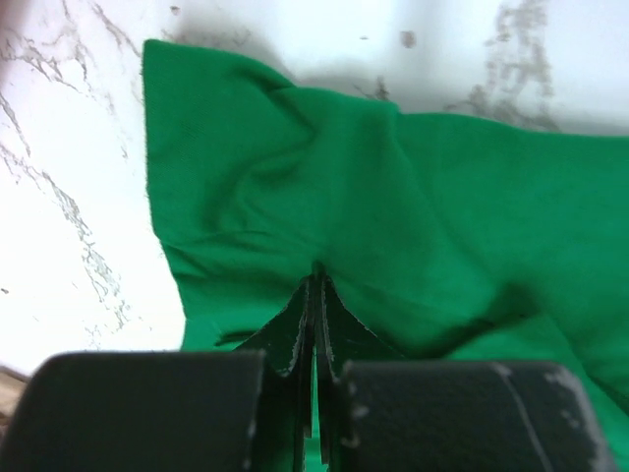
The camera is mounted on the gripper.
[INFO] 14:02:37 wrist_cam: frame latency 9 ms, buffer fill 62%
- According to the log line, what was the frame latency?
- 9 ms
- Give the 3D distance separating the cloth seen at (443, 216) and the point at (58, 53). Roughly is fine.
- 159 millimeters
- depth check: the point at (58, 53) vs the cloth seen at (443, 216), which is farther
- the point at (58, 53)
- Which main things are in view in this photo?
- Green cloth, white marbled surface, dark gripper jaws
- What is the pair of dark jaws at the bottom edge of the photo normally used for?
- Gripping and picking up objects
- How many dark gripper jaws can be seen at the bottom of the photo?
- There are two gripper jaws.
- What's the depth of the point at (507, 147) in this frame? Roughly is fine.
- 115 millimeters
